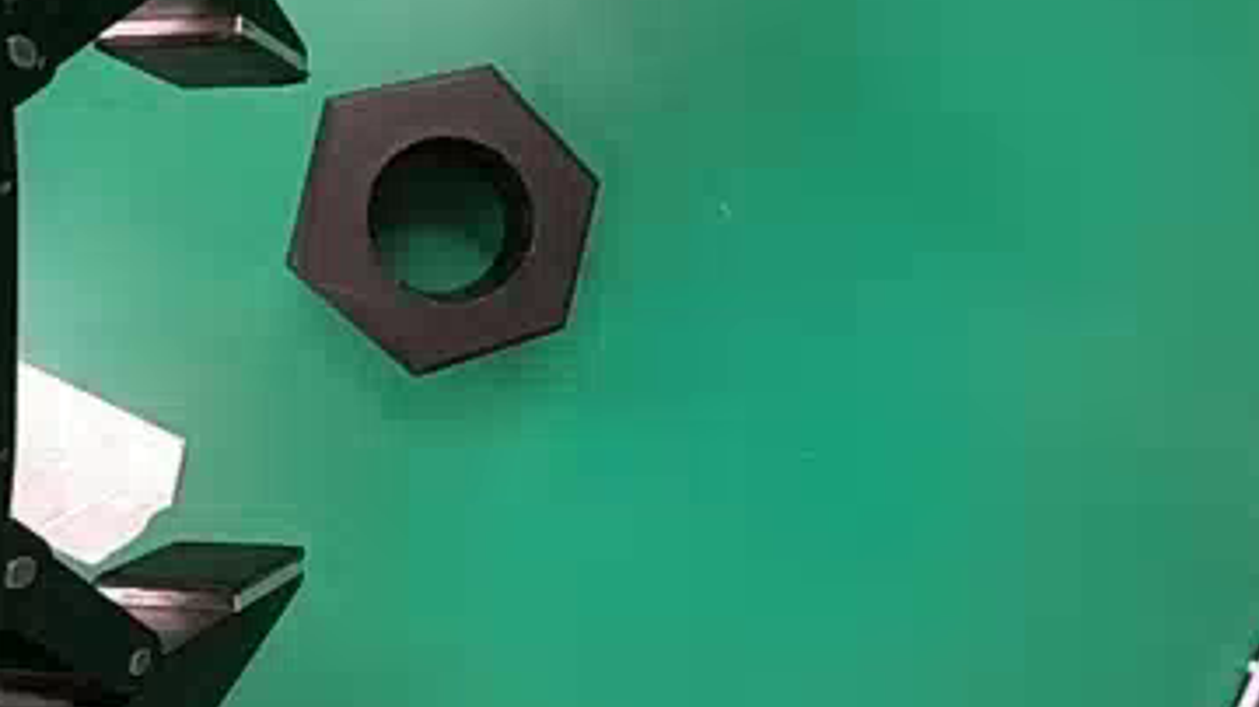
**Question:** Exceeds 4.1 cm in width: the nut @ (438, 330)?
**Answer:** Yes.

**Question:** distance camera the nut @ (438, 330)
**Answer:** 240 mm.

